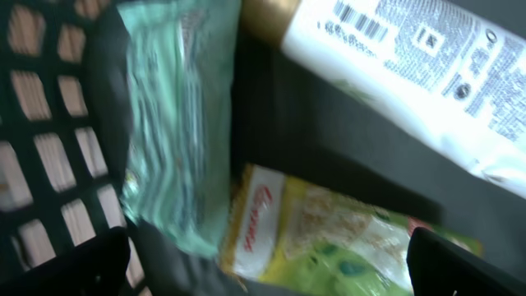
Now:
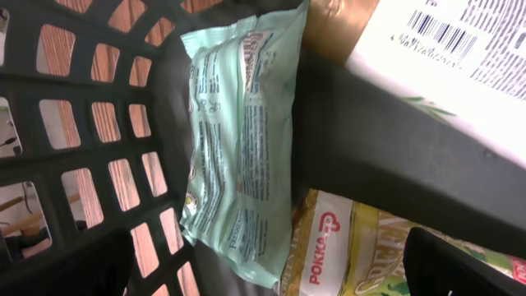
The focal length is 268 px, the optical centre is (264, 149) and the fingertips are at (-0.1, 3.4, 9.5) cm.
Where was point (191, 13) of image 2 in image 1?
out of view
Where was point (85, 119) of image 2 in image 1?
[5, 90]
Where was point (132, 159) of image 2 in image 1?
[65, 137]
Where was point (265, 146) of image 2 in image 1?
[201, 124]
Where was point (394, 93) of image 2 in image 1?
[325, 76]
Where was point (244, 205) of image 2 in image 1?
[183, 181]
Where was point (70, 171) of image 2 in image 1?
out of view
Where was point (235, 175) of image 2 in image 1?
[175, 152]
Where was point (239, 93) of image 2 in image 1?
[178, 72]
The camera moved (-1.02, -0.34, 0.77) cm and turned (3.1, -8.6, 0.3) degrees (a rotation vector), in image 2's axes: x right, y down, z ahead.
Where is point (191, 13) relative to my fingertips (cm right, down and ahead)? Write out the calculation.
Match in image 1: out of view, so can't triangulate
Depth by eye ≈ 14.4 cm
Right of the camera = (x - centre x) · depth / focal length = (191 - 264) · 14.4 / 268 = -3.9 cm
Down from the camera = (y - centre y) · depth / focal length = (13 - 149) · 14.4 / 268 = -7.3 cm
Offset = (right, down, depth) - fingertips = (-3.9, -7.3, 14.4) - (-0.1, 3.4, 9.5) = (-3.8, -10.7, 4.9) cm
If I closed now, would that point be between the fingertips? no
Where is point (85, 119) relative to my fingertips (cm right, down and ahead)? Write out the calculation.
Match in image 1: (5, 90)
Lens distortion: small
Without the rotation = (5, 90) rotated by (-3.1, 8.6, -0.3) degrees = (75, 112)
Shift in x = 75 - 85 = -10 px
Pixels from centre = 75 - 264 = -189 px
Depth = (focal length · move right - pixels from centre · move ahead) / shift = (268 · (-1.02) - (-189) · 0.77) / (-10) = (-273.36 - (-145.53)) / (-10) = -127.83 / (-10) = 12.8 cm
Right of the camera = (x - centre x) · depth / focal length = (85 - 264) · 12.8 / 268 = -8.5 cm
Down from the camera = (y - centre y) · depth / focal length = (119 - 149) · 12.8 / 268 = -1.4 cm
Offset = (right, down, depth) - fingertips = (-8.5, -1.4, 12.8) - (-0.1, 3.4, 9.5) = (-8.4, -4.8, 3.3) cm
If I closed now, would that point be between the fingertips? no
